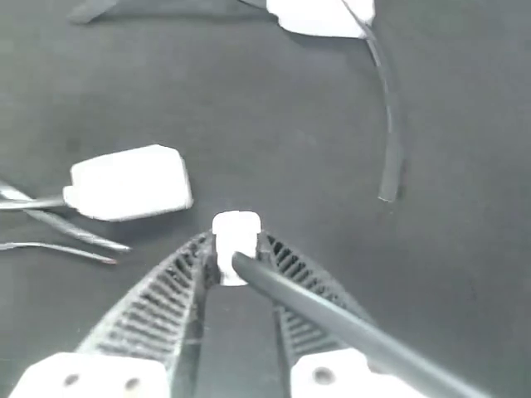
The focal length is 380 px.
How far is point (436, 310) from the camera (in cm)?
19.6
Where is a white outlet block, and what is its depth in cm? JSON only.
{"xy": [129, 185], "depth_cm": 18.8}
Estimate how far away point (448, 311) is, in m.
0.196
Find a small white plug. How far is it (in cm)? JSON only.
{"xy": [236, 235], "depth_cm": 12.7}
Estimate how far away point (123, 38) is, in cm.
23.1
